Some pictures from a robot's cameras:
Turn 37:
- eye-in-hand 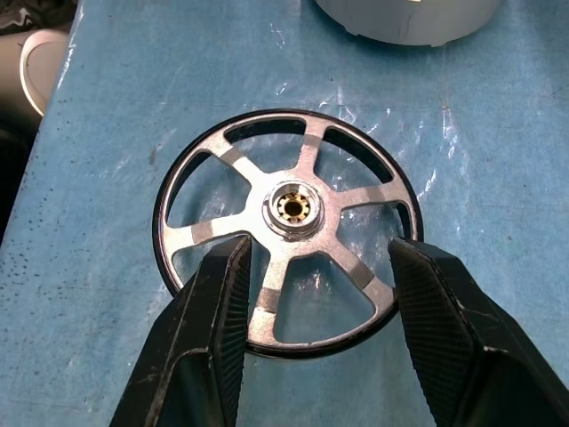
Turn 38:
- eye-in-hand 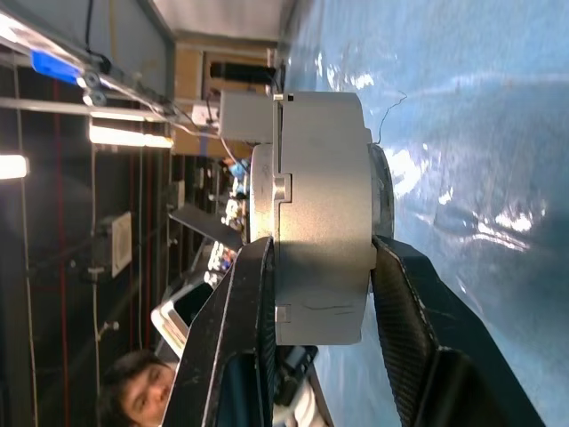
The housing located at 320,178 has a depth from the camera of 9.2 cm.
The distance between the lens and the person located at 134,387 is 88.9 cm.
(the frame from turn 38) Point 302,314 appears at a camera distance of 9.9 cm.
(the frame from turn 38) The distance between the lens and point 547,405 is 11.7 cm.
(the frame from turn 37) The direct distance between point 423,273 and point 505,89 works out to 11.4 cm.
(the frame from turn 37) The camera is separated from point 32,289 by 13.1 cm.
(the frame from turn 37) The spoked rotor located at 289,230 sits 10.4 cm from the camera.
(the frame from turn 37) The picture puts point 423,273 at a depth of 8.0 cm.
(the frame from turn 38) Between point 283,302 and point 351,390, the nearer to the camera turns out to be point 283,302.
